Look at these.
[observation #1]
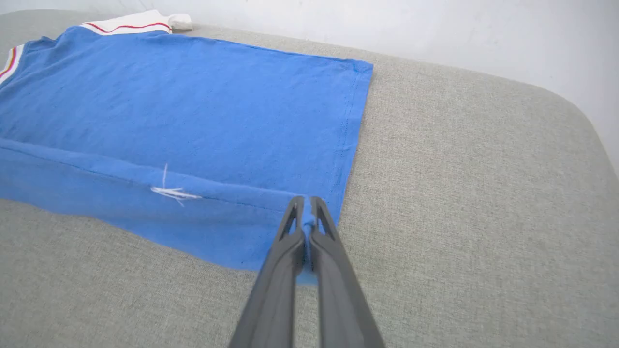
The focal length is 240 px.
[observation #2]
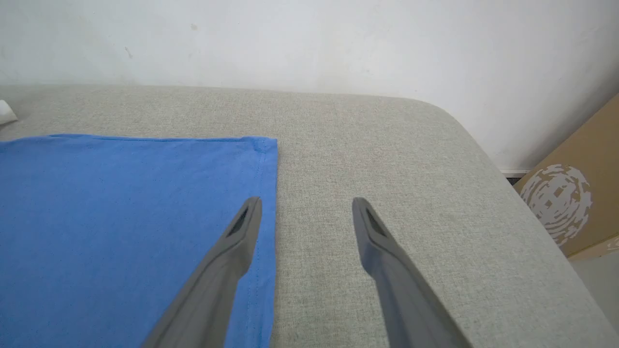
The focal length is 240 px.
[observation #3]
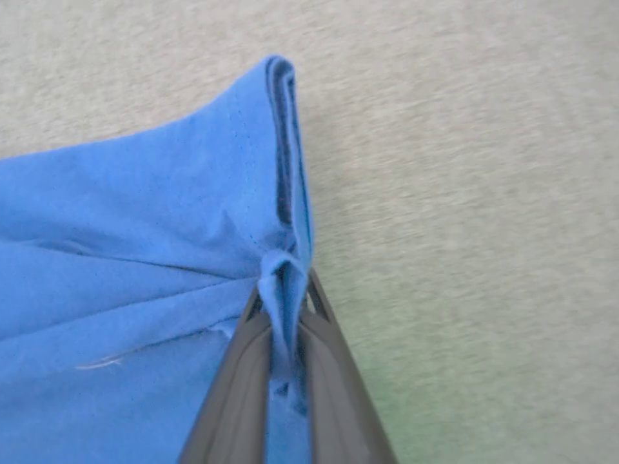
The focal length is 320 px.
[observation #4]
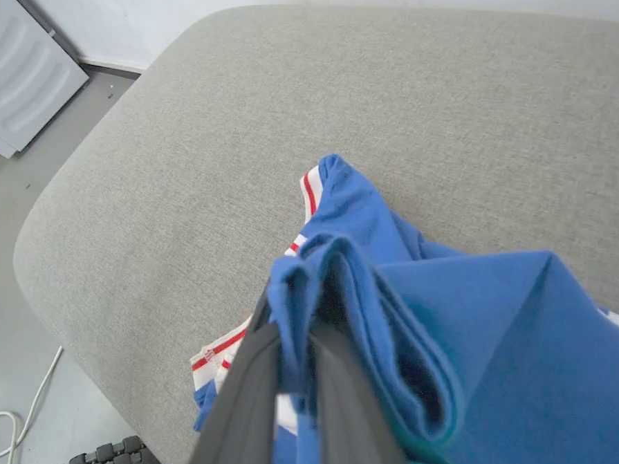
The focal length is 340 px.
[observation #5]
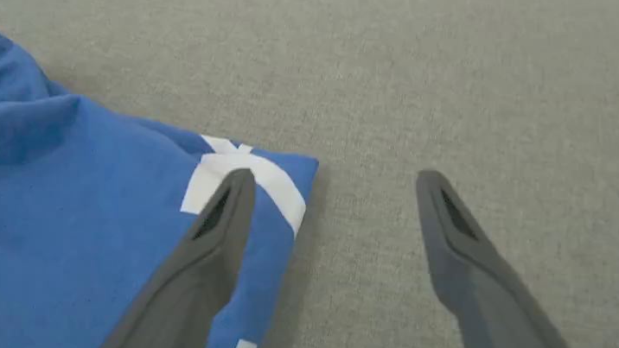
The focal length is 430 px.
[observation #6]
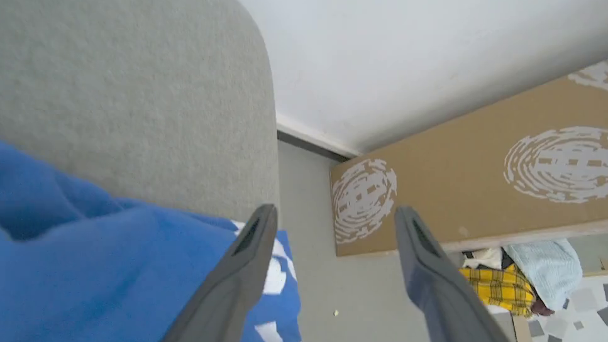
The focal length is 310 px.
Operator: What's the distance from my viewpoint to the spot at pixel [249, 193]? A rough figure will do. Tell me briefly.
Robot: 23 cm or so.
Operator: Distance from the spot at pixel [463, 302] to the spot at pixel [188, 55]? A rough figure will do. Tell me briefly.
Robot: Approximately 24 cm.
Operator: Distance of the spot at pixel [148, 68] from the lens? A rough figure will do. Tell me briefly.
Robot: That's 21 cm.
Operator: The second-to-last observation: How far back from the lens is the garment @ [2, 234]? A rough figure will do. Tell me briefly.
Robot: Close to 21 cm.
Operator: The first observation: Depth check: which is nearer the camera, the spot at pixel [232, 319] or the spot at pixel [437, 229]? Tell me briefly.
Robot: The spot at pixel [232, 319] is in front.
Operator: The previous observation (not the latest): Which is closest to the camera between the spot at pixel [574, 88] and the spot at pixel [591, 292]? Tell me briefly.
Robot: The spot at pixel [591, 292] is nearer.
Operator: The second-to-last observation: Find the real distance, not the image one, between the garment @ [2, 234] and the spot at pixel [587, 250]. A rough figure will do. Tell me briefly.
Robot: Best guess: 28 cm.
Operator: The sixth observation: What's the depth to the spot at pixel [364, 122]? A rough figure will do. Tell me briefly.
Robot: The camera is 60 cm from the spot at pixel [364, 122].
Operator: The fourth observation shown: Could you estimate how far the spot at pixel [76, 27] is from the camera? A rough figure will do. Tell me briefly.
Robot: About 123 cm from the camera.
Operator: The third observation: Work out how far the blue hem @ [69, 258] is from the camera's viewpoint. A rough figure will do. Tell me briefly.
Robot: 11 cm from the camera.
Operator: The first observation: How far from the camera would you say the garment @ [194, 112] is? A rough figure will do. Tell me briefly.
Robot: 25 cm.
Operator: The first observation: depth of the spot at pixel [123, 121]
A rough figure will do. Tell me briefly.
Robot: 24 cm.
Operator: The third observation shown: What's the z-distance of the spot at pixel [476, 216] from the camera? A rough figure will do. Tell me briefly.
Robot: Roughly 11 cm.
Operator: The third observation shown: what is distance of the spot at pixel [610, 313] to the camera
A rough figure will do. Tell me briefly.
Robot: Close to 11 cm.
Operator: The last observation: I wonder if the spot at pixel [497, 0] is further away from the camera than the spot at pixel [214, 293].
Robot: yep
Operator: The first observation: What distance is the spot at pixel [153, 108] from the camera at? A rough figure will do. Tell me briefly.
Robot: Maybe 25 cm.
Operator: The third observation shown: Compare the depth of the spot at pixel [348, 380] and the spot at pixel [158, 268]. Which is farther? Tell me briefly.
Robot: The spot at pixel [158, 268], I'd say.
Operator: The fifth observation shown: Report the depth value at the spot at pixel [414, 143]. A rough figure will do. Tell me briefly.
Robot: Somewhere near 24 cm.
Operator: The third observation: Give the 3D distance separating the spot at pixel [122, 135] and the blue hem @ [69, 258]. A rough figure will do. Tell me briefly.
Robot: approx 5 cm
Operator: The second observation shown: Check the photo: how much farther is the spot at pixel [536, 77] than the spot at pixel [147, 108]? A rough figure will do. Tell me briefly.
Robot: Looks like 20 cm.
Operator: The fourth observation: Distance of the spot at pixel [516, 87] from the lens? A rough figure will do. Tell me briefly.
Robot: Roughly 25 cm from the viewpoint.
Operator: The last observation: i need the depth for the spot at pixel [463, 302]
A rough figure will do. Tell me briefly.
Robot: That's 7 cm.
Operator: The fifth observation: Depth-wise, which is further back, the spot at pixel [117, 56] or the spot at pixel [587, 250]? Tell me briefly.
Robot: The spot at pixel [117, 56] is more distant.
